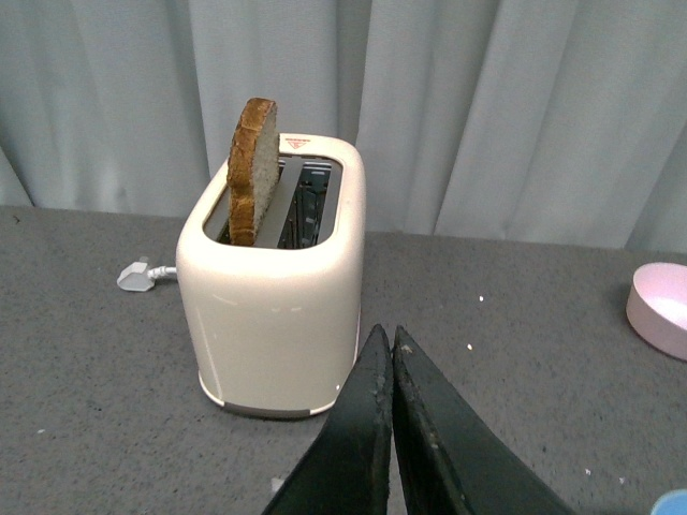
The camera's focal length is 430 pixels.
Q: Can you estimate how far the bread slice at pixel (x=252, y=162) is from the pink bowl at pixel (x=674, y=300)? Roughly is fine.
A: About 504 millimetres
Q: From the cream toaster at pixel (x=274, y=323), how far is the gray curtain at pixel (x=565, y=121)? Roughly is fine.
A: About 415 millimetres
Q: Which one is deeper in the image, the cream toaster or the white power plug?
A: The white power plug
